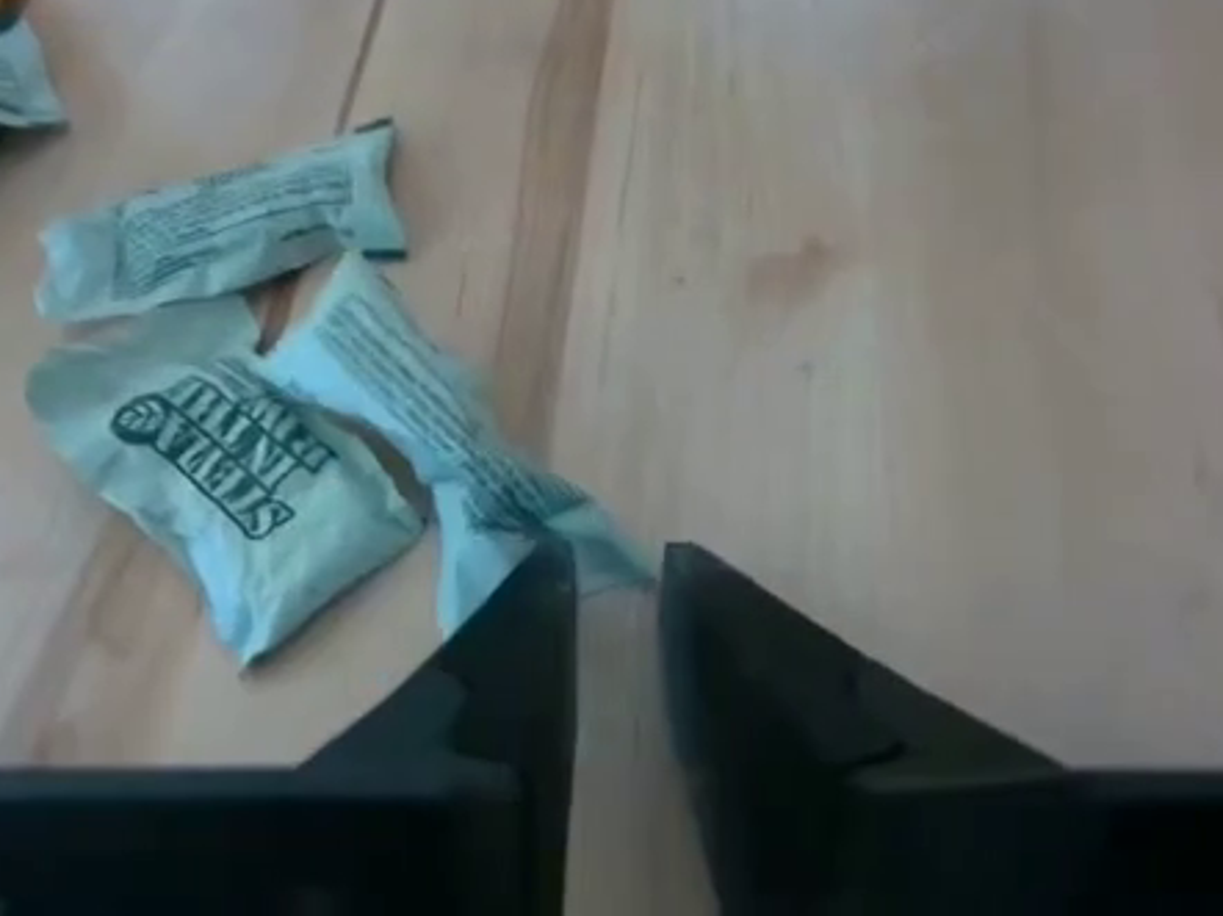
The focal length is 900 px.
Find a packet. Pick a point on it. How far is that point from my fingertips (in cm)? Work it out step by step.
Where the fingertips would meet: pixel (622, 582), depth: about 11.0 cm
Packet: pixel (208, 236), depth: about 13.5 cm
Ahead = object depth - fingertip depth = 13.5 - 11.0 = 2.5 cm
Right of the fingertips: about -6.0 cm
Down from the fingertips: about -4.8 cm
Straight-line distance = sqrt(ahead^2 + right^2 + down^2) = sqrt(2.5^2 + (-6.0)^2 + (-4.8)^2) = 8.1 cm
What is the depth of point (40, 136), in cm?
16.5
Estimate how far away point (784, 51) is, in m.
0.150
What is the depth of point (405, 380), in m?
0.109
